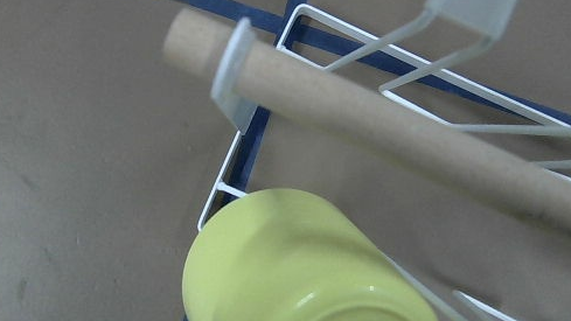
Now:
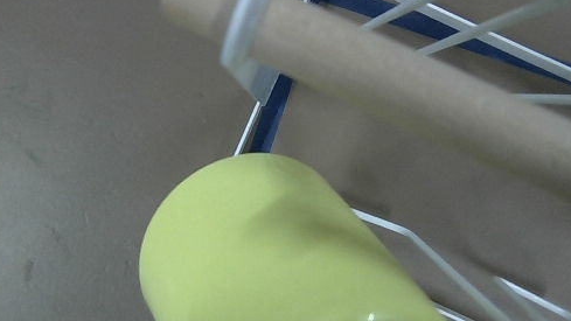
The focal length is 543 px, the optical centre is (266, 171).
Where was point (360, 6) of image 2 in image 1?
[330, 45]
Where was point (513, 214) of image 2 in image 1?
[470, 232]
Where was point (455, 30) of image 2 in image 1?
[414, 67]
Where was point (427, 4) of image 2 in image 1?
[389, 45]
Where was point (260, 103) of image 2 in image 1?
[241, 132]
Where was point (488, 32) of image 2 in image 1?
[441, 69]
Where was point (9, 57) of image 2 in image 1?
[8, 90]
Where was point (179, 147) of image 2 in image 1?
[165, 172]
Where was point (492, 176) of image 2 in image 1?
[450, 198]
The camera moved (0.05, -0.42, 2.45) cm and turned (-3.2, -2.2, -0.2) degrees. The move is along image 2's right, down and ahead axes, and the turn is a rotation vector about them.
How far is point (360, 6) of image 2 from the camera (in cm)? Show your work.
In image 1: (330, 45)
Lens distortion: small
With the camera's turn undone = (330, 45) rotated by (3.2, 2.2, 0.2) degrees = (353, 12)
Disparity in x = 353 − 360 = -7 px, too small to triangulate
Depth by eye ≈ 26.4 cm
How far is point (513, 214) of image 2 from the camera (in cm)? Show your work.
In image 1: (470, 232)
Lens distortion: small
With the camera's turn undone = (470, 232) rotated by (3.2, 2.2, 0.2) degrees = (493, 203)
Disparity in x = 493 − 513 = -20 px
Pixels from centre = 493 − 266 = 227 px
Depth = (focal length × move right − pixels from centre × move ahead) / disparity = (543 × 0.05 − 227 × 2.45) / (-20) = (27.15 − 556.15) / (-20) = -529 / (-20) = 26.4 cm
